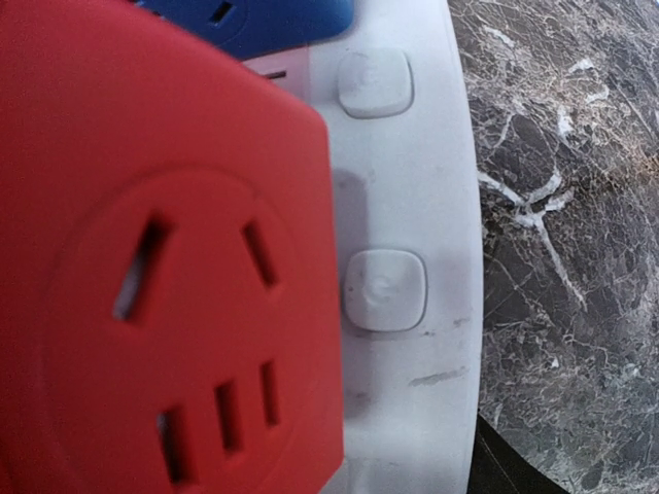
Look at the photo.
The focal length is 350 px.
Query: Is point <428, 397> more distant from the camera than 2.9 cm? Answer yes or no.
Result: yes
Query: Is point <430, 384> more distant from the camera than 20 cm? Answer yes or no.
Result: no
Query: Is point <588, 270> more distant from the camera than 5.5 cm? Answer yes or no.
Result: yes
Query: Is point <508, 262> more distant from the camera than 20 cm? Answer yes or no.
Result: no
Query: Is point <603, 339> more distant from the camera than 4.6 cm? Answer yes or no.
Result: yes
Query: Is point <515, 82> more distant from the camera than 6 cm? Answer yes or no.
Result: yes
